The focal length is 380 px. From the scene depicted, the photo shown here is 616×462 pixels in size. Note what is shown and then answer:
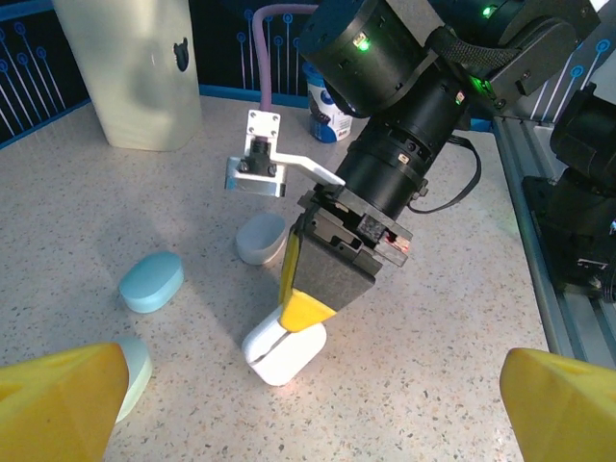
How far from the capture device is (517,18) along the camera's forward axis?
0.687ft

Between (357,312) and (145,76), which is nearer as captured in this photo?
(357,312)

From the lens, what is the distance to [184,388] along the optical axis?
0.899ft

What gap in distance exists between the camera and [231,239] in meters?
0.400

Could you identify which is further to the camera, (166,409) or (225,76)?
(225,76)

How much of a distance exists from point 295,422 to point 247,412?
3.4cm

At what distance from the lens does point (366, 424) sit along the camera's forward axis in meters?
0.256

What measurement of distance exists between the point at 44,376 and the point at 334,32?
0.202m

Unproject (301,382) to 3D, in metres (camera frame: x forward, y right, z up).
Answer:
(0.279, -0.005, -0.114)

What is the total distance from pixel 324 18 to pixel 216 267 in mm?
240

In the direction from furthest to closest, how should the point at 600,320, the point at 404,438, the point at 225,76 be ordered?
the point at 225,76, the point at 600,320, the point at 404,438

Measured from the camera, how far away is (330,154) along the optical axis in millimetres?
544

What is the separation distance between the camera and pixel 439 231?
1.367ft

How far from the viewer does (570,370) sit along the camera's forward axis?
0.074m

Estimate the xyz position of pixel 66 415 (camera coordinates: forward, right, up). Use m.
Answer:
(0.072, -0.047, -0.036)

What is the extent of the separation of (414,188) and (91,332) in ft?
0.922

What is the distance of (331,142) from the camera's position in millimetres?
570
